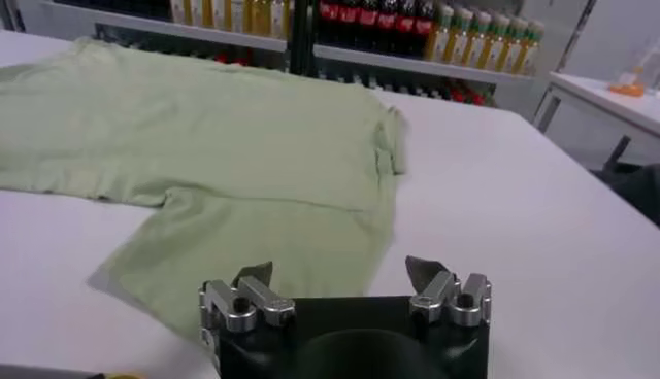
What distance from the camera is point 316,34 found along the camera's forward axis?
50.30 inches

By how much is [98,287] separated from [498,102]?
171.6 centimetres

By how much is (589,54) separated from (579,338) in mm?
2218

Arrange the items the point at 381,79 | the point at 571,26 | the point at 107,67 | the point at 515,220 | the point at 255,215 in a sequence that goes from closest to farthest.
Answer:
the point at 255,215 < the point at 515,220 < the point at 107,67 < the point at 571,26 < the point at 381,79

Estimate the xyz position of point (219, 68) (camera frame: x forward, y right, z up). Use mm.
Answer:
(627, -212, 231)

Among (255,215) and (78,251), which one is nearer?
(78,251)

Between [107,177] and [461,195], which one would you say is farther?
[461,195]

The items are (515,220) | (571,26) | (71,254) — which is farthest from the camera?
(571,26)

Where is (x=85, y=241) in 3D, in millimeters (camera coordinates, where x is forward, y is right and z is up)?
(251, -185, -35)

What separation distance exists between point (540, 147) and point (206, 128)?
0.507 m

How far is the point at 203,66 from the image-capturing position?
625mm

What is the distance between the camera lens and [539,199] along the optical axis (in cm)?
40.9

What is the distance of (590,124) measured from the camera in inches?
83.24

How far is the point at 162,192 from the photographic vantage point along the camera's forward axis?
0.314 meters

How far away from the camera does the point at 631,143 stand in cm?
213.3

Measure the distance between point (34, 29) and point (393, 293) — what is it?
1.675 metres

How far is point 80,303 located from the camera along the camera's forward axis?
0.211 meters

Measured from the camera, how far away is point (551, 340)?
9.52 inches

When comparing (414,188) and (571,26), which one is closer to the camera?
(414,188)

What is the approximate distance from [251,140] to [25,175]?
215mm

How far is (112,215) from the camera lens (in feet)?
0.912

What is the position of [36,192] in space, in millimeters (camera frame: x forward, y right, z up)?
(288, -253, 1)

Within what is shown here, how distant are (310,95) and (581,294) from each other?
0.466m
